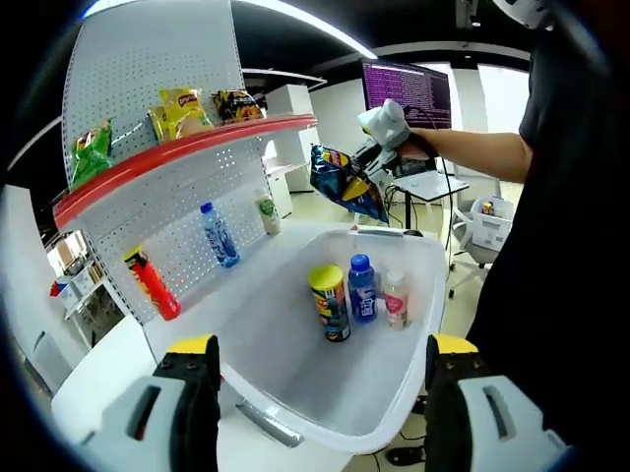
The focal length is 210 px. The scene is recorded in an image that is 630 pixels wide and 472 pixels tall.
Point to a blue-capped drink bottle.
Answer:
(362,288)

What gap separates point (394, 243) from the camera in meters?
0.45

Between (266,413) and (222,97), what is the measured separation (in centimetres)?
78.5

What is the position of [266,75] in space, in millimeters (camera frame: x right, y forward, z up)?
(-1057, 2934, 3122)

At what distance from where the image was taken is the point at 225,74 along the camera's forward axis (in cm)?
53.3

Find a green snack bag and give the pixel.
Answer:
(91, 152)

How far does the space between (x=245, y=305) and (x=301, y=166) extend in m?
3.98

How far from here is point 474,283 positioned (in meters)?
1.33

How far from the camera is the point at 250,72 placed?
2.38 m

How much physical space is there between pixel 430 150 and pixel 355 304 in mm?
379

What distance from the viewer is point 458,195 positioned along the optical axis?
121.5 centimetres

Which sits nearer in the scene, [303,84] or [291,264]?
[291,264]

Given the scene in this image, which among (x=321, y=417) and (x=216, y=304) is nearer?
(x=321, y=417)

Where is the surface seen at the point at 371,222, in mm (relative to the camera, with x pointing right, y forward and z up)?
(659, 2696, 217)

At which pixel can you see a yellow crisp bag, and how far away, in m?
(180,111), 0.317 m

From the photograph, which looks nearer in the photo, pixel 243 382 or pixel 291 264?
pixel 243 382

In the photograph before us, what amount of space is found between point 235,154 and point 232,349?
638 mm

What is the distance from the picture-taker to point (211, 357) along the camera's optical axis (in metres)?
0.08

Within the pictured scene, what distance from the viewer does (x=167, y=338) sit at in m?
0.36

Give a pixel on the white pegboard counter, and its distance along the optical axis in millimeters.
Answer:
(167,211), 492 millimeters

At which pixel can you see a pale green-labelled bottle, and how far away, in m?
[267, 212], 0.713 m

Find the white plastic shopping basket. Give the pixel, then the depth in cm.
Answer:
(296,364), 43.4 cm

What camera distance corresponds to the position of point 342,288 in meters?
0.41
